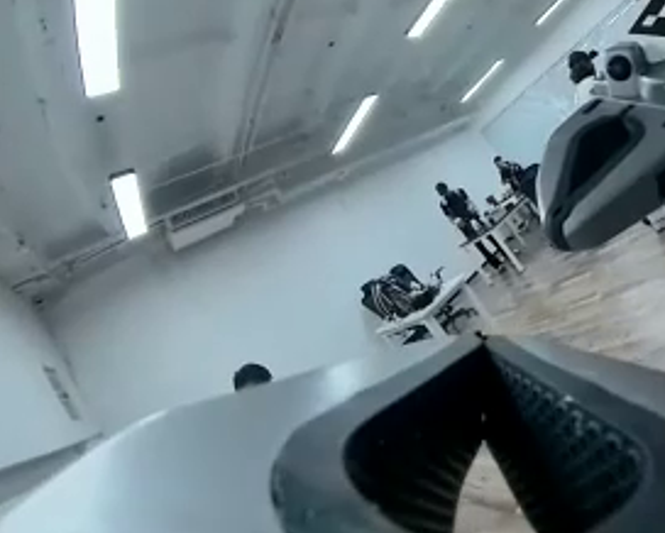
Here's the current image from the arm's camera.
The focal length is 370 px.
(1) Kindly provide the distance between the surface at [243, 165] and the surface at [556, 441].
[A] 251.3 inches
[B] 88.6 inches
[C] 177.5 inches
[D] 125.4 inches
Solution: [C] 177.5 inches
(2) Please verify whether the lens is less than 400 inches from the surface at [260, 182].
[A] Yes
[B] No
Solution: [A] Yes
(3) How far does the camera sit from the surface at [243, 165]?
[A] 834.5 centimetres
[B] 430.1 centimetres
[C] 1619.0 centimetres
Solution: [B] 430.1 centimetres
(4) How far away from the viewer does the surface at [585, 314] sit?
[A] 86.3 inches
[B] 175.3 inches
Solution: [A] 86.3 inches
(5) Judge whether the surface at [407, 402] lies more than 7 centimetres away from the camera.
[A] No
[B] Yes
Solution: [B] Yes
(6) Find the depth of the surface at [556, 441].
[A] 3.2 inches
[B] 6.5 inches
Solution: [A] 3.2 inches
